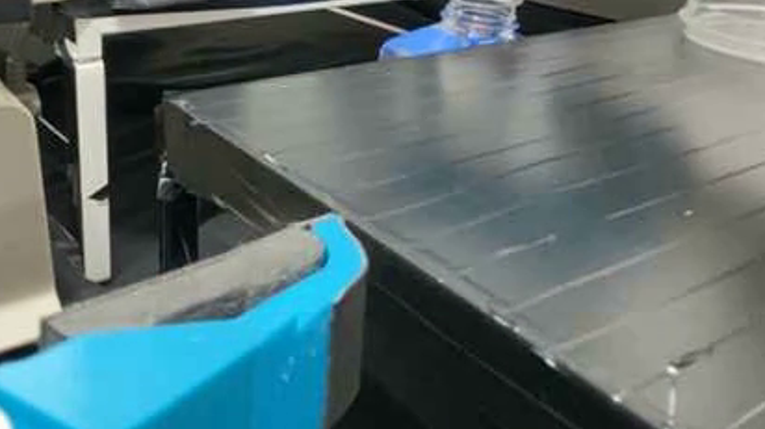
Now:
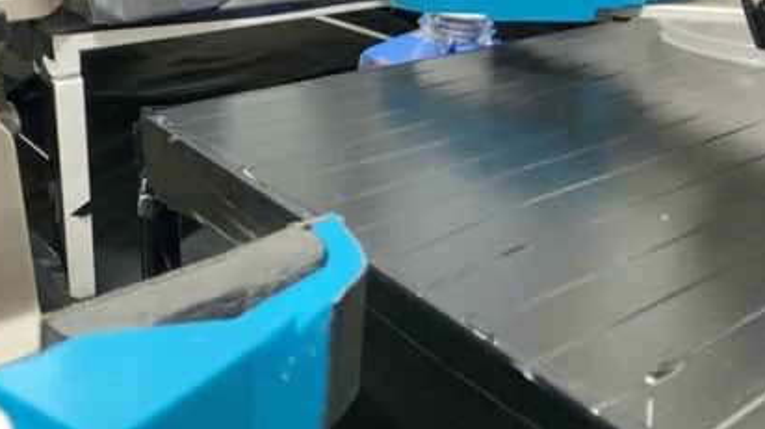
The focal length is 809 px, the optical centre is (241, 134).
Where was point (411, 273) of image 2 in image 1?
[432, 259]
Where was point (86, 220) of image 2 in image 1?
[103, 203]
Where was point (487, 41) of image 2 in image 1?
[509, 36]
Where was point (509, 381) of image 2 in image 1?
[531, 368]
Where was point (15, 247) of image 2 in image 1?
[33, 229]
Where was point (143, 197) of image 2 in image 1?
[163, 180]
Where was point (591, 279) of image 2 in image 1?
[614, 270]
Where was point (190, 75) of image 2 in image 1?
[207, 65]
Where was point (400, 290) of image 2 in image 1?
[421, 276]
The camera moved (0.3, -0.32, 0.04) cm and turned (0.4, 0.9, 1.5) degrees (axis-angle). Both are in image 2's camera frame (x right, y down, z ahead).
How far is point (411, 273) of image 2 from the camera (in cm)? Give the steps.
Match in image 1: (432, 259)
Lens distortion: small
Corrected for the turn = (432, 259) rotated by (-0.4, -0.9, -1.5) degrees = (422, 259)
Shift in y = 259 - 273 = -14 px
Pixels from centre = 259 - 134 = 125 px
Depth = (focal length * move down - pixels from centre * move ahead) / shift = (809 * (-0.32) - 125 * 0.04) / (-14) = (-258.88 - 5) / (-14) = -263.88 / (-14) = 18.8 cm
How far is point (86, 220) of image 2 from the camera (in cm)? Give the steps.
Match in image 1: (103, 203)
Lens distortion: small
Corrected for the turn = (103, 203) rotated by (-0.4, -0.9, -1.5) degrees = (92, 213)
Shift in y = 213 - 220 = -7 px, too small to triangulate
Depth: about 43.5 cm
